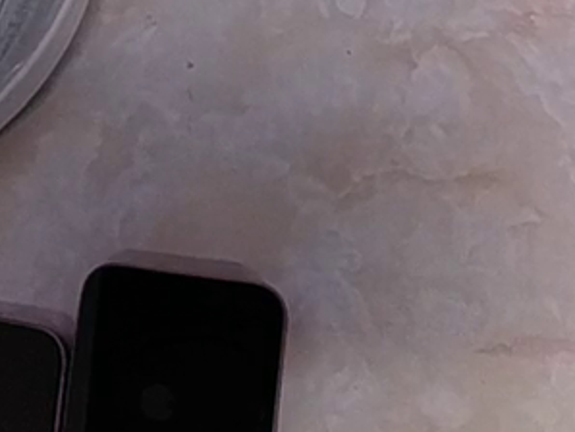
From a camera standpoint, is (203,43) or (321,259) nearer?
(321,259)

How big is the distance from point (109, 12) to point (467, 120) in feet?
0.498

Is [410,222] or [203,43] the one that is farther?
[203,43]

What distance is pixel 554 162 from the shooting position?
0.247 m

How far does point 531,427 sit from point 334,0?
0.595 ft

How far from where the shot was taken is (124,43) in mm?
263

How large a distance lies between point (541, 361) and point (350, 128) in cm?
11.1

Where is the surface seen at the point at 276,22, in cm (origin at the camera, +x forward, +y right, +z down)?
(26.5, -0.5, -7.7)

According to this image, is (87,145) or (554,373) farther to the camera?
(87,145)

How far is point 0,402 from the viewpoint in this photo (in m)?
0.216

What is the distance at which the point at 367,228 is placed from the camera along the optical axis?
24.2 centimetres

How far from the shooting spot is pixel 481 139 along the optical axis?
25.1 centimetres

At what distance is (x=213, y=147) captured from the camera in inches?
9.87

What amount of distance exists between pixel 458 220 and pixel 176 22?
0.445 ft

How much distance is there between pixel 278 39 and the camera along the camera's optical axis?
263 millimetres

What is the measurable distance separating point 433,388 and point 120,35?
0.180 meters

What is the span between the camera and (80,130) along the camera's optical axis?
253 millimetres

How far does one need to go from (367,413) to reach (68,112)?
0.517ft

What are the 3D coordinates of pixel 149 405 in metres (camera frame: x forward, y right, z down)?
(0.217, -0.046, 0.063)

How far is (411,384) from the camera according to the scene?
0.227m

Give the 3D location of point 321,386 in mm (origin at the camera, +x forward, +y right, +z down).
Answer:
(227, 11, 58)
